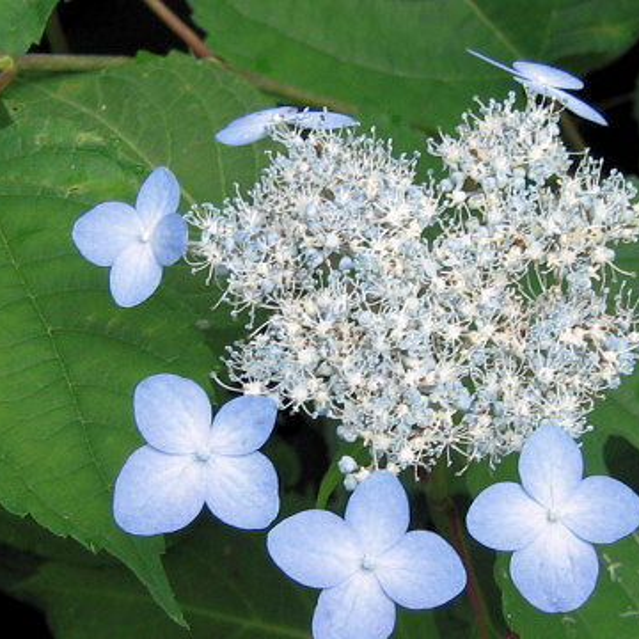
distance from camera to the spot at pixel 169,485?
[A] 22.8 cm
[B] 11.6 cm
A
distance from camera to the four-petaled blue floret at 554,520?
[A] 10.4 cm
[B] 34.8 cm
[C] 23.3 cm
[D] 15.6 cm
C
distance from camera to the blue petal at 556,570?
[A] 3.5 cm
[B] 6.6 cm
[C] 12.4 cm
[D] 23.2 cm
D
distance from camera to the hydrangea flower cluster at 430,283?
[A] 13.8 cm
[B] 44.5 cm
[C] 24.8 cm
C
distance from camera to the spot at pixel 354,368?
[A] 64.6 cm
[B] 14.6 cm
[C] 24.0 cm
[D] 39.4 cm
C
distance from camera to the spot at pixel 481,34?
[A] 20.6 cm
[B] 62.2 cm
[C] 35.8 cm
C
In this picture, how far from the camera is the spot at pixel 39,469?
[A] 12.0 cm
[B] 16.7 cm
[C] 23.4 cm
C
